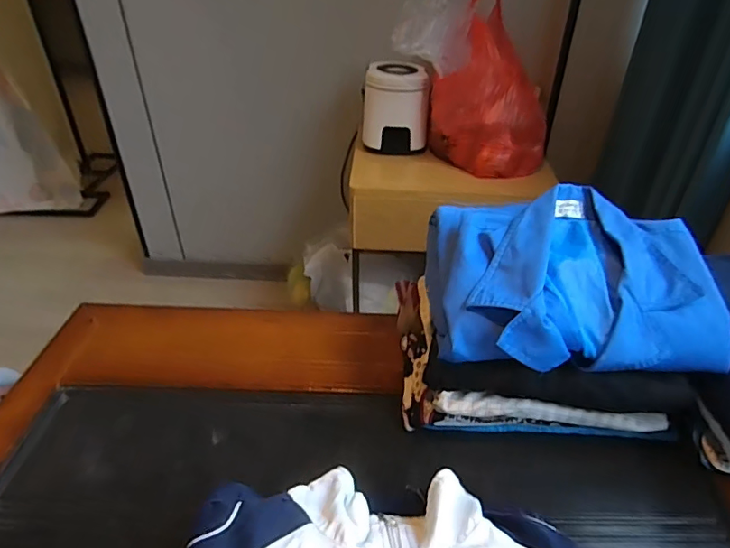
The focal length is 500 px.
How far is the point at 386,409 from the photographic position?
25.57 inches

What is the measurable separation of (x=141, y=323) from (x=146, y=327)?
0.011 metres

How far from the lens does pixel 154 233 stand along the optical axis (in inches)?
82.37

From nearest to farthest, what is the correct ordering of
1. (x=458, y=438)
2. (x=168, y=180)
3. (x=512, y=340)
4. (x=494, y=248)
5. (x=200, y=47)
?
(x=512, y=340), (x=494, y=248), (x=458, y=438), (x=200, y=47), (x=168, y=180)

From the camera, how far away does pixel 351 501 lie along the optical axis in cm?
44.4

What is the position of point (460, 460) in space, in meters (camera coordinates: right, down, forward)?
(0.114, 0.222, 0.584)

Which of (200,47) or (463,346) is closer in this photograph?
(463,346)

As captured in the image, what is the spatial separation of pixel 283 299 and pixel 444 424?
1.446 meters

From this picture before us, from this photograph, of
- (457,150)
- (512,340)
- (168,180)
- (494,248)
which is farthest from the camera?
(168,180)

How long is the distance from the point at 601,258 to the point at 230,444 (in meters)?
0.480

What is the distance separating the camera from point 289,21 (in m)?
1.781

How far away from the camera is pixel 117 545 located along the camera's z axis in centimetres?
51.9

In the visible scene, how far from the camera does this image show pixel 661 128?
1.146m

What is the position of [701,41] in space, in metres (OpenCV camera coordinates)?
(0.707, -0.488, 1.004)

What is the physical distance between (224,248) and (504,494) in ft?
5.739

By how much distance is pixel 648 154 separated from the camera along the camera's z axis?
1.196 m

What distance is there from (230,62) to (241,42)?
0.254 ft

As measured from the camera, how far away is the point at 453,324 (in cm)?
51.4

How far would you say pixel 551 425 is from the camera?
0.588 meters

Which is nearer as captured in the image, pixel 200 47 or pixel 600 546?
pixel 600 546

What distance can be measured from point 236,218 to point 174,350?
135.6cm

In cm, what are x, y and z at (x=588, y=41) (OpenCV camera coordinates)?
(62.3, -64.6, 135.7)
